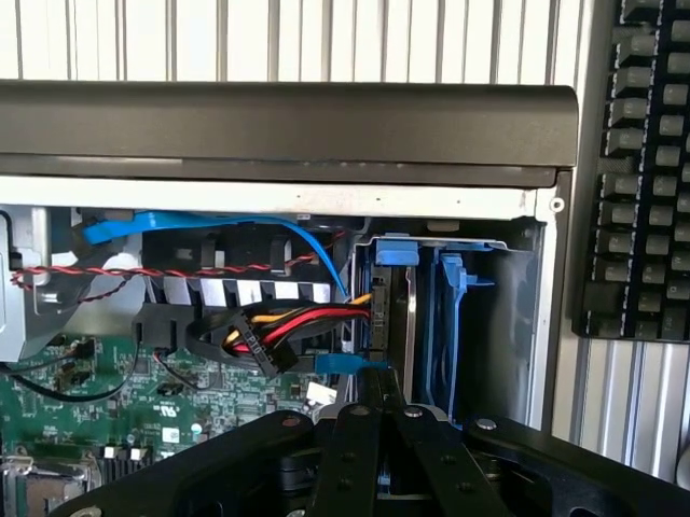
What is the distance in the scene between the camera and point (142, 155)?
154mm

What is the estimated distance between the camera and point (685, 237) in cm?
27.6

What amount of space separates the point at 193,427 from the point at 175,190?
0.23 meters

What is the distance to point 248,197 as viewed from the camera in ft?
0.50

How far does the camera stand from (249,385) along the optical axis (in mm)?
322

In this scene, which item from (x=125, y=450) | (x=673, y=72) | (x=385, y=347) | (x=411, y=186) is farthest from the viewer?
(x=125, y=450)

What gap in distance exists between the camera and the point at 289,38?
1.041 feet

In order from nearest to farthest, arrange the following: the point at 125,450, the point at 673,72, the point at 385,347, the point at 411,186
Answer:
1. the point at 411,186
2. the point at 385,347
3. the point at 673,72
4. the point at 125,450

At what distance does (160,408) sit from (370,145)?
0.28 metres

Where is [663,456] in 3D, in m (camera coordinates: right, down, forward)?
(0.248, 0.150, 0.326)

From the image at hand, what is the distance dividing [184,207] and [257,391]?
0.20 meters

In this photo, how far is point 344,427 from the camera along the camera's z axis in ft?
0.32

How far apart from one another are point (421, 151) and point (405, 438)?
0.10m

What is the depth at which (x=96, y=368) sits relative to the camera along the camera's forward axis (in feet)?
1.08

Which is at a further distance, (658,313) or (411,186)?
(658,313)

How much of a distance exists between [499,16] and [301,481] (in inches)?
13.18

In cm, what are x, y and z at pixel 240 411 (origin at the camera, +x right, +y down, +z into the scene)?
(-8.0, 11.4, 32.4)

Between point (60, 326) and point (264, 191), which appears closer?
point (264, 191)

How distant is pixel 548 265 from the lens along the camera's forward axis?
0.496ft

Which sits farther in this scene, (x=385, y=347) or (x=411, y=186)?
(x=385, y=347)

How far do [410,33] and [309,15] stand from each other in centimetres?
7.6

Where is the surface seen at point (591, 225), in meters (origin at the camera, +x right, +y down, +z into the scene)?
(0.173, -0.026, 0.294)

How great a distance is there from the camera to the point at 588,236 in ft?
0.99
